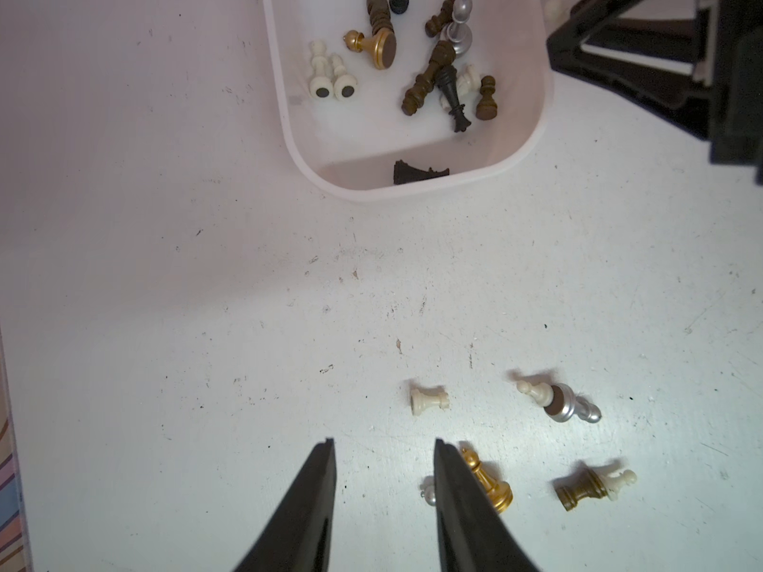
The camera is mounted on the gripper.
Query: In your own frame, how far and which ways do you need to move to touch the silver pawn located at (x=458, y=34)? No need to be exact.
Result: About 6 centimetres to the right, 13 centimetres up and 23 centimetres forward.
Query: Before approaching the white pawn located at (x=343, y=86), how far must I move horizontally and vertically to be lined up? No need to be exact.
Result: Just 3 centimetres to the left and 10 centimetres up.
Query: What forward distance along the gripper's axis separates the fingertips from the white pawn located at (x=343, y=86)? No need to be exact.
Result: Roughly 23 centimetres ahead of the tips.
